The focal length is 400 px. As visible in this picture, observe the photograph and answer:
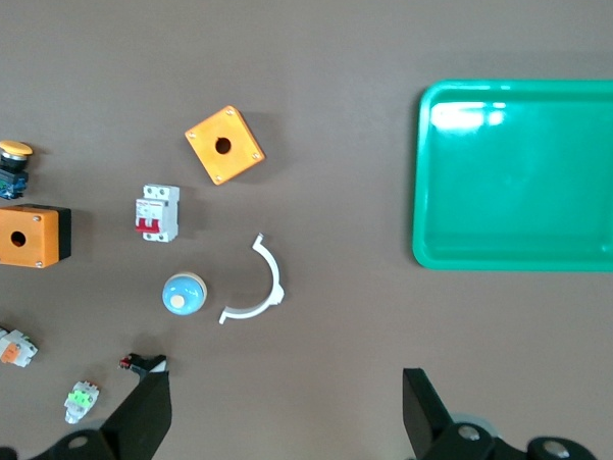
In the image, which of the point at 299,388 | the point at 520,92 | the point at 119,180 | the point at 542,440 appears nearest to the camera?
the point at 542,440

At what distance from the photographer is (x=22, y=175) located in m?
0.580

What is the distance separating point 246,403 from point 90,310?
295 mm

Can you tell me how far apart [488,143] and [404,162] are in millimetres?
122

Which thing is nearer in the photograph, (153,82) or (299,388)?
(153,82)

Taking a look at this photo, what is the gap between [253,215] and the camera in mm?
596

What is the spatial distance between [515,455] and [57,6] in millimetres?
703

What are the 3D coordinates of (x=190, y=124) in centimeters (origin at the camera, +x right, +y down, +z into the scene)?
(-16.8, -15.2, 57.4)

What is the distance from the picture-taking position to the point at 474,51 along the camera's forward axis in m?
0.541

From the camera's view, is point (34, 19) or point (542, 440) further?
point (34, 19)

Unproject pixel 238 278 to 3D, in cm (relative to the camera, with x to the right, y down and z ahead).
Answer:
(-10.6, 7.6, 61.5)

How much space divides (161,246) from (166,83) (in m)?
0.240

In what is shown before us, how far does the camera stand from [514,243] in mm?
587

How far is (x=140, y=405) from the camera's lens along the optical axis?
0.124 meters

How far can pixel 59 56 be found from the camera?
561 mm

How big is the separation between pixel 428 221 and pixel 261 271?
0.868ft

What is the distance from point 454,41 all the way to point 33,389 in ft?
2.816

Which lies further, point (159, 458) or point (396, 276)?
point (159, 458)

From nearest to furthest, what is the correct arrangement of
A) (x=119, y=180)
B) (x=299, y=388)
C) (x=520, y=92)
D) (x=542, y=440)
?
(x=542, y=440) → (x=520, y=92) → (x=119, y=180) → (x=299, y=388)

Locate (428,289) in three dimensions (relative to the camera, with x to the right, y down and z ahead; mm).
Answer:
(189, 92, 607)

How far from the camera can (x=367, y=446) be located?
66.3 centimetres

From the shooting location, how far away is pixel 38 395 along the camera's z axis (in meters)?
0.665

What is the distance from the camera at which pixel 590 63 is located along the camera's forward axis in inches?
21.19
